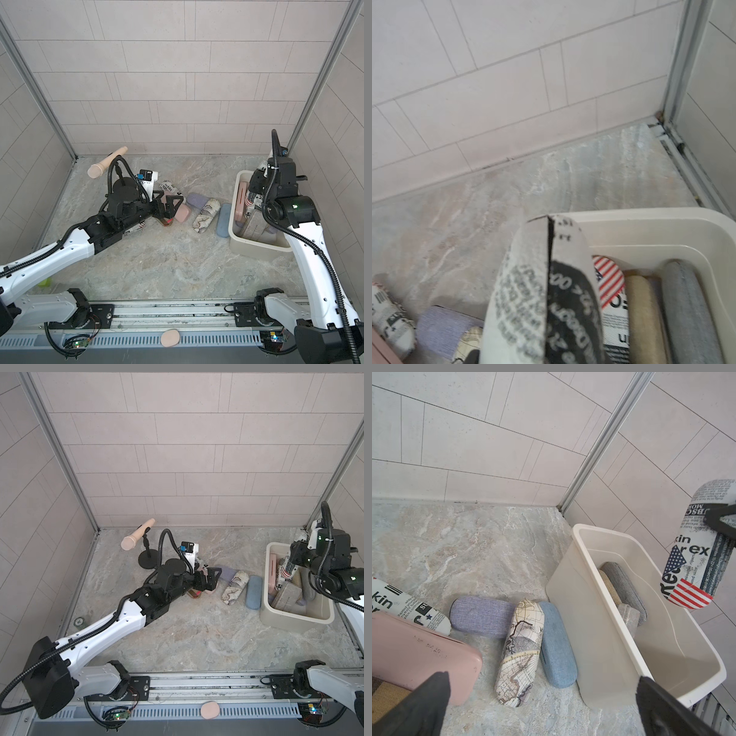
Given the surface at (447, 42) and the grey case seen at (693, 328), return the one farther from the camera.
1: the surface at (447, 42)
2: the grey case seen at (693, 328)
1
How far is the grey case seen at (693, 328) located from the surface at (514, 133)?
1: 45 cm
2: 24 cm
1
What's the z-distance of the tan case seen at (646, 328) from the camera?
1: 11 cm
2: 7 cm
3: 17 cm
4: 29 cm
4
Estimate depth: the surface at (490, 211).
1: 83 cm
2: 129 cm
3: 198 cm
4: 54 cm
4
